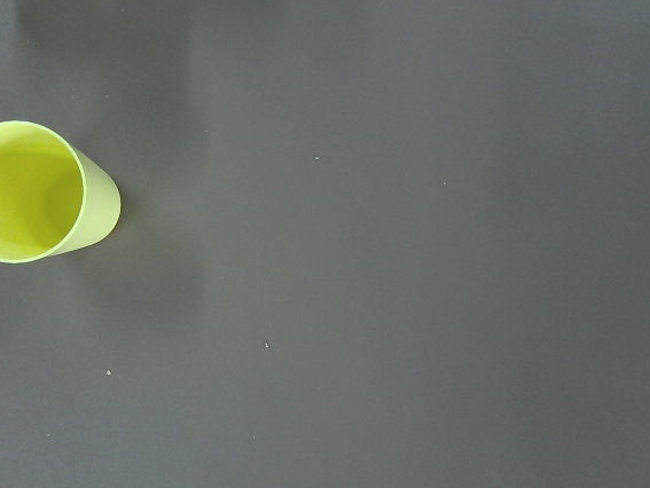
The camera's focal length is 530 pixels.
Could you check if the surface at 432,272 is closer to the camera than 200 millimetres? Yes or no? no
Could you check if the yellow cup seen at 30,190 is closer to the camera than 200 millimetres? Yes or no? no
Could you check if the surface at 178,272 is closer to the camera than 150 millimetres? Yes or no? no
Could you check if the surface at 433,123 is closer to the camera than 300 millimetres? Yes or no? no
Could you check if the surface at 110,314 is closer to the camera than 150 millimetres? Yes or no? no
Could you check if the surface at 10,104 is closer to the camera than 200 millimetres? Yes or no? no
